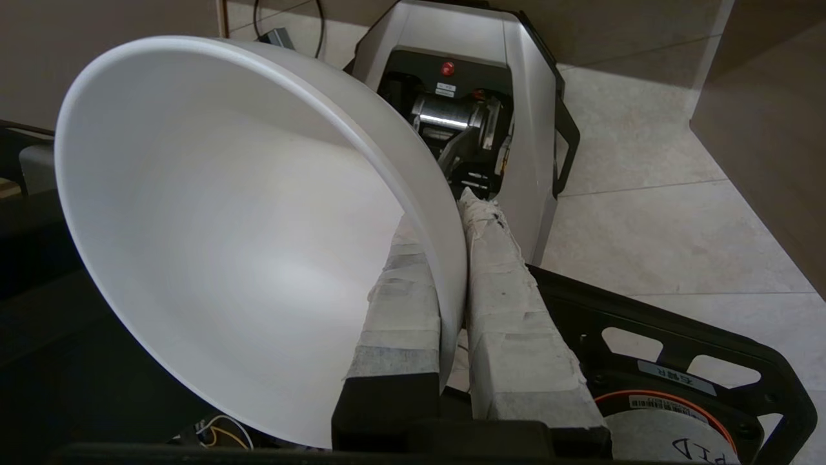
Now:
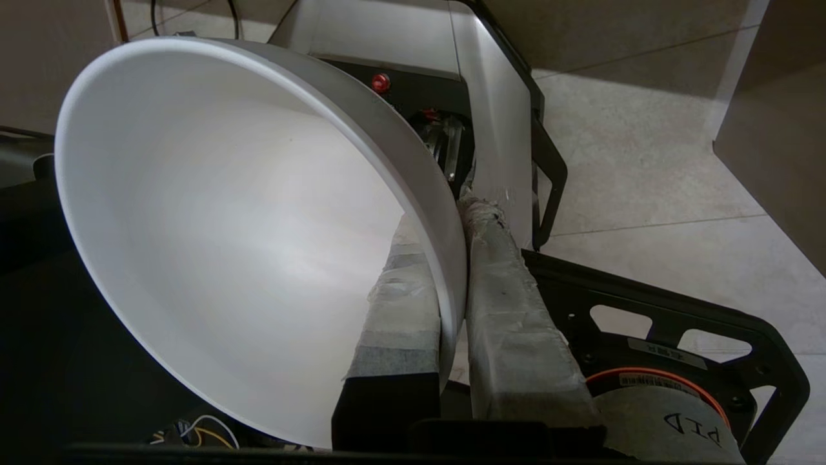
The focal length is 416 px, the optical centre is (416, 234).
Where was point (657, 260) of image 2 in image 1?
[648, 216]
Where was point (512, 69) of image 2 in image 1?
[544, 61]
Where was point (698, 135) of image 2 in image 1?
[680, 116]
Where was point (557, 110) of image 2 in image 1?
[574, 95]
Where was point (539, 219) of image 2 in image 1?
[558, 173]
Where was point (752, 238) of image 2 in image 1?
[721, 198]
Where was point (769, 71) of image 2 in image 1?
[726, 66]
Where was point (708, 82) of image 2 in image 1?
[687, 76]
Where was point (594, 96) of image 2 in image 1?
[601, 85]
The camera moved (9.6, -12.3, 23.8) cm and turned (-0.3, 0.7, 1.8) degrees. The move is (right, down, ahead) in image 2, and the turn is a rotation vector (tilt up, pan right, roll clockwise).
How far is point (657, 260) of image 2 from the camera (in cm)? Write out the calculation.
Match in image 1: (648, 216)
Lens distortion: small
Without the rotation = (648, 216) rotated by (0.3, -0.7, -1.8) degrees = (641, 207)
Disparity in y = 207 − 260 = -53 px
Pixels from centre = 207 − 234 = -27 px
Depth = (focal length × move down − pixels from centre × move ahead) ÷ disparity = (416 × (-12.3) − (-27) × 23.8) ÷ (-53) = (-5116.8 − (-642.6)) ÷ (-53) = -4474.2 ÷ (-53) = 84.4 cm
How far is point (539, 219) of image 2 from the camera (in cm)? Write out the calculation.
Match in image 1: (558, 173)
Lens distortion: small
Without the rotation = (558, 173) rotated by (0.3, -0.7, -1.8) degrees = (550, 167)
Disparity in y = 167 − 219 = -52 px
Pixels from centre = 167 − 234 = -67 px
Depth = (focal length × move down − pixels from centre × move ahead) ÷ disparity = (416 × (-12.3) − (-67) × 23.8) ÷ (-52) = (-5116.8 − (-1594.6)) ÷ (-52) = -3522.2 ÷ (-52) = 67.7 cm
